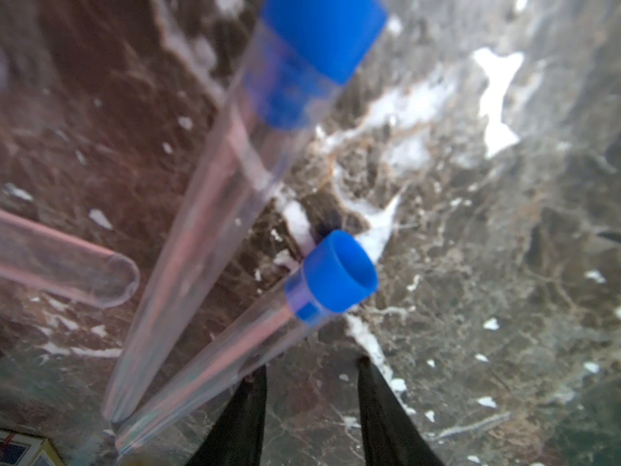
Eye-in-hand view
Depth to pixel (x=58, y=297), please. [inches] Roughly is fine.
about 3 inches
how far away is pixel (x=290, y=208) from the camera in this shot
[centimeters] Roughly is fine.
about 6 centimeters
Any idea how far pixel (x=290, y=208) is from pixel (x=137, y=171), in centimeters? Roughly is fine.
about 4 centimeters
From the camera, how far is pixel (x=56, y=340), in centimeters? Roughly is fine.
about 10 centimeters
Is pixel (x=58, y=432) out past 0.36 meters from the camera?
no
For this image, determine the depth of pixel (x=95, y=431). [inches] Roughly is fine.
about 6 inches
